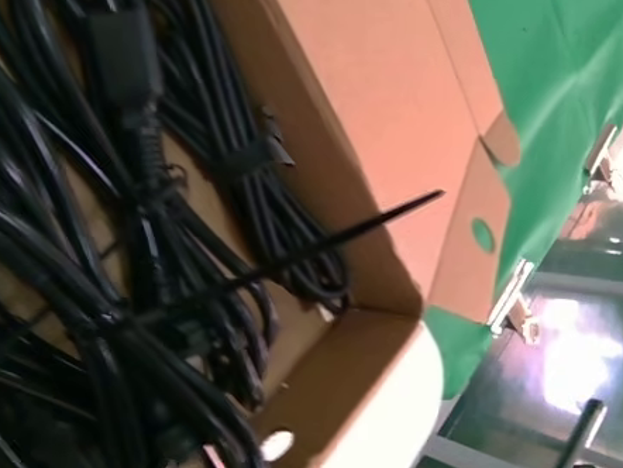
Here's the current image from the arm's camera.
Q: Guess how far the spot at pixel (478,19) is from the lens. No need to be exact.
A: 408 mm
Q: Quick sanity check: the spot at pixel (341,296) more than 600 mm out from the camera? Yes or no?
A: No
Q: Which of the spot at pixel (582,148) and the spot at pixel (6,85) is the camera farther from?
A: The spot at pixel (582,148)
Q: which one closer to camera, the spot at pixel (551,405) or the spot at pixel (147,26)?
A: The spot at pixel (147,26)
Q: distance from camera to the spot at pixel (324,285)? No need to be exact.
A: 276 mm
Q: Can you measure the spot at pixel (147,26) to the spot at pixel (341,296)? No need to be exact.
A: 164 mm
